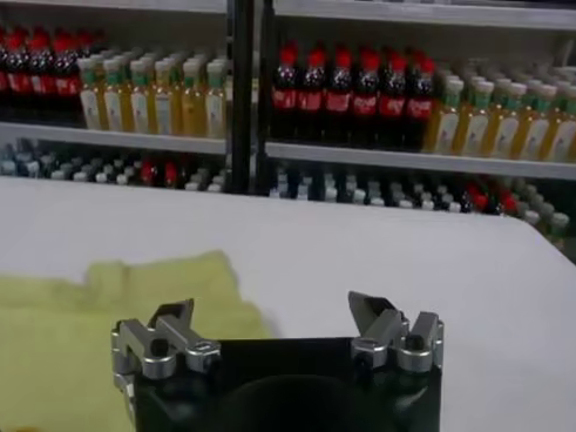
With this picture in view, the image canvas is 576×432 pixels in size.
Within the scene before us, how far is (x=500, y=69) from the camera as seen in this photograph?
1189 millimetres

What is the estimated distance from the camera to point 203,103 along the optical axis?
106.0 centimetres

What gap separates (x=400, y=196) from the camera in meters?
1.180

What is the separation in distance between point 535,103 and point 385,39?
1.540ft

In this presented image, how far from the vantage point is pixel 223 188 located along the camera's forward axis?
118.9 centimetres

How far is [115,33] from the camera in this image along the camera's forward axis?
126.4cm

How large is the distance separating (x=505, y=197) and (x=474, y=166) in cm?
17.2

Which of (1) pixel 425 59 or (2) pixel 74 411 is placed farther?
(1) pixel 425 59

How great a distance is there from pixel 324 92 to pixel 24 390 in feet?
3.067

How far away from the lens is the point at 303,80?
102.3 cm

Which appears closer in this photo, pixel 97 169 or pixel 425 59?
pixel 425 59

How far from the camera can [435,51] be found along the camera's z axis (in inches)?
49.24

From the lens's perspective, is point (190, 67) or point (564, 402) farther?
point (190, 67)

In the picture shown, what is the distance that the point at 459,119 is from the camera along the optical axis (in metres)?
1.041

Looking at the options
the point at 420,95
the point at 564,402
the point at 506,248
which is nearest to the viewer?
the point at 564,402

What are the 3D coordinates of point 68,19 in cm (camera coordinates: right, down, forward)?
(-73.3, -65.6, 125.5)

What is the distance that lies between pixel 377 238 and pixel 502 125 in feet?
2.345

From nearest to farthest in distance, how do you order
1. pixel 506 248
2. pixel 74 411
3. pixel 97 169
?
pixel 74 411, pixel 506 248, pixel 97 169

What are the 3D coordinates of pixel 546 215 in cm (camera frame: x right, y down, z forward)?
(73.4, -0.1, 114.8)

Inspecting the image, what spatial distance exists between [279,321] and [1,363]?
0.778ft

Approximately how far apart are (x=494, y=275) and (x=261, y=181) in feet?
2.303

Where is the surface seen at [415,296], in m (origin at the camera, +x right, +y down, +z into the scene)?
(0.136, 0.086, 0.424)

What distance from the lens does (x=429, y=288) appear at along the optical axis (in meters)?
0.438
